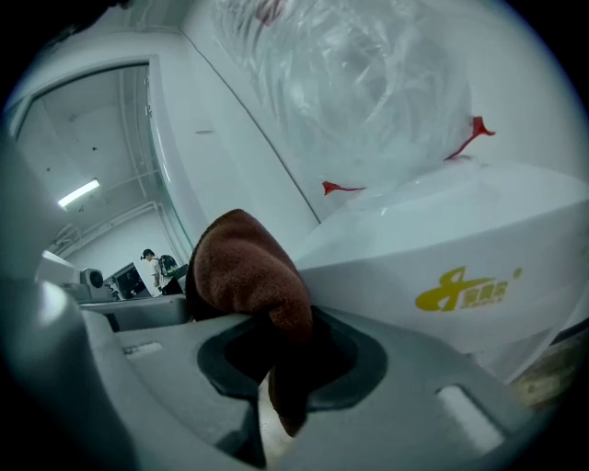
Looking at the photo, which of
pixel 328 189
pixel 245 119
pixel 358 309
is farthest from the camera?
pixel 245 119

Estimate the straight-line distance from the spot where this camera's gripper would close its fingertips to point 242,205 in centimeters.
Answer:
53.1

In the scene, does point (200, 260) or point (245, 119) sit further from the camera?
point (245, 119)

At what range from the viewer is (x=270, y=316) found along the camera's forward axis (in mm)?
74

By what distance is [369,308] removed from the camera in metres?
0.071

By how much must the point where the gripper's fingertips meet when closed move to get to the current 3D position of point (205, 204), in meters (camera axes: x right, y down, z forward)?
(-0.331, -0.174, 0.362)

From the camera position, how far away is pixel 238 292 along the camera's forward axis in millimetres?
78

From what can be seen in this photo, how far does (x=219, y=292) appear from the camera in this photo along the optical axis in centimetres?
7.8

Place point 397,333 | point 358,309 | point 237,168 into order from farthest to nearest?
point 237,168
point 358,309
point 397,333

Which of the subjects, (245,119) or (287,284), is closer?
(287,284)

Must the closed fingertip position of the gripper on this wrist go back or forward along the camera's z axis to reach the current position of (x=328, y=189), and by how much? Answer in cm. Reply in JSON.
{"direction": "forward", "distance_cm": 8.0}

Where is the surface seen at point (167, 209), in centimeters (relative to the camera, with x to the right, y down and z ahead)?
(-344.8, -73.7, 293.8)

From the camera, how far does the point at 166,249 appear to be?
291.2 centimetres

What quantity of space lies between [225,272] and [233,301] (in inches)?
0.74

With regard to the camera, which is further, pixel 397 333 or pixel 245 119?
pixel 245 119

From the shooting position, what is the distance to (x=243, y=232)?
0.096 m

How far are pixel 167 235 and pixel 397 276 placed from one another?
4.518 metres

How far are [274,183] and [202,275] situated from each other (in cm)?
42.3

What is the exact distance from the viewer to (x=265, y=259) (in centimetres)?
8.5

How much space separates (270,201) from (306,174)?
0.630 ft

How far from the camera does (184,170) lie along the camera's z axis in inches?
16.79

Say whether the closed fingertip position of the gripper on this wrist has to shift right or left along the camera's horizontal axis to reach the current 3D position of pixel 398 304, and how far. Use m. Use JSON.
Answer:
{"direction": "right", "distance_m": 0.061}

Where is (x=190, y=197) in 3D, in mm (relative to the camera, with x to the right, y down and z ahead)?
(-387, -146, 438)

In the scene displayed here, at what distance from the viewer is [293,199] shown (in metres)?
0.435

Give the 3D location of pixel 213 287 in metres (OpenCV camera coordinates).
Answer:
(-0.052, 0.033, 0.079)

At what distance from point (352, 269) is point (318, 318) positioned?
0.038m
